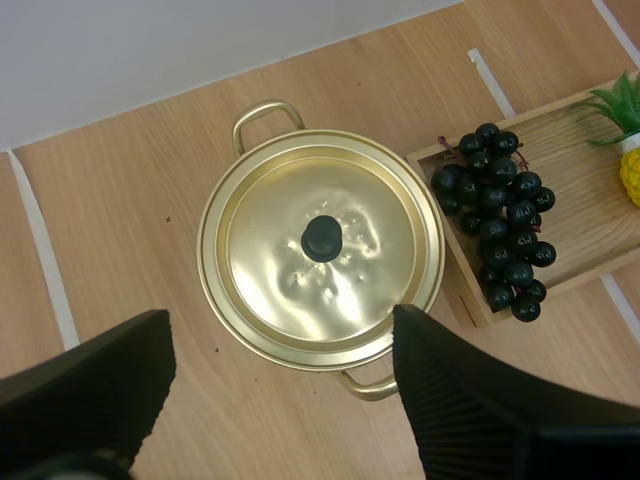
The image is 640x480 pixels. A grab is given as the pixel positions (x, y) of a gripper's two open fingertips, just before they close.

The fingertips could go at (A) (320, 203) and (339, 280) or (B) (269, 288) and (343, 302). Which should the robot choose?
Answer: A

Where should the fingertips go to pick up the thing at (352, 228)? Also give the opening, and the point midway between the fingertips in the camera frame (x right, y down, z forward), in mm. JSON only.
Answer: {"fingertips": [[327, 297], [330, 191]], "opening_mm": 73, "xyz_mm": [1, 3, 264]}

